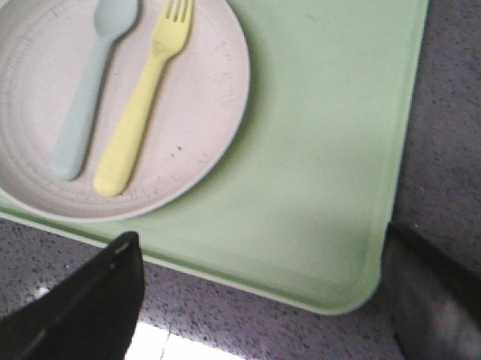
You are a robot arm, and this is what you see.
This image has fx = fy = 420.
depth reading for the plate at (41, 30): 13.0 inches
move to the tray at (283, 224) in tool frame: Right 0.4 inches, down 3.1 inches, forward 5.8 inches
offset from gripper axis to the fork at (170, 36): Left 2.9 inches, up 1.3 inches
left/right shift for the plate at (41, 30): Left 6.8 inches
